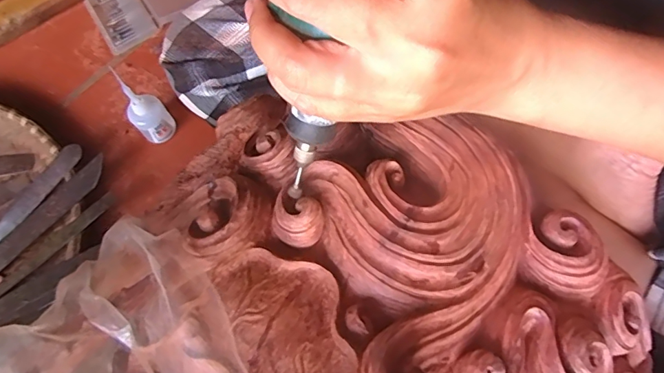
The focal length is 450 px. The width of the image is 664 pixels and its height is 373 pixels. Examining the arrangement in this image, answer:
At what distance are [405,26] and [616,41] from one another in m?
0.107

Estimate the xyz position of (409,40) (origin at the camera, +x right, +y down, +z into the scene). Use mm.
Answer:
(26, -49, 151)

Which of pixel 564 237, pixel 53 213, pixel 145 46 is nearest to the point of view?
pixel 564 237

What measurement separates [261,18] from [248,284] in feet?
0.430

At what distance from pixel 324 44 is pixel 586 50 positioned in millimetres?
116

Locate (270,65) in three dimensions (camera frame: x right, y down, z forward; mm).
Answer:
(-23, -45, 166)

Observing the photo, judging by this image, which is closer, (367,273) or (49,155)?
(367,273)

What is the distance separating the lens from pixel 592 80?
0.202 m

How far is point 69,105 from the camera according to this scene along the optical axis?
1.662 feet

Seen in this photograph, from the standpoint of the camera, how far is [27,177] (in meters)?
0.471

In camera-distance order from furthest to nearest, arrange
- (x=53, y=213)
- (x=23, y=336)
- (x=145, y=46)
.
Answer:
1. (x=145, y=46)
2. (x=53, y=213)
3. (x=23, y=336)

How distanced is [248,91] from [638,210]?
0.345 meters

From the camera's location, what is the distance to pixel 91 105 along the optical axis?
0.506 metres

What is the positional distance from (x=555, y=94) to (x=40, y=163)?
1.627 ft

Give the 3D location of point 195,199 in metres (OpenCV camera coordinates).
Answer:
(-0.082, 0.008, 0.268)

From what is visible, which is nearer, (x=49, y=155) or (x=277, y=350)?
(x=277, y=350)

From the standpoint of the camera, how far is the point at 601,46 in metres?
0.196

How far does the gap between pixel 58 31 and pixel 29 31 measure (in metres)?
0.031

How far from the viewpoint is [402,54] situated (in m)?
0.154

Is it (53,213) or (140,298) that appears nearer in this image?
(140,298)

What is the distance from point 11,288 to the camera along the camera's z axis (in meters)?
0.421

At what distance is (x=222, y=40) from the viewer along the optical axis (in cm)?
38.3

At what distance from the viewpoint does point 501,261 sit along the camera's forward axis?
24.1cm
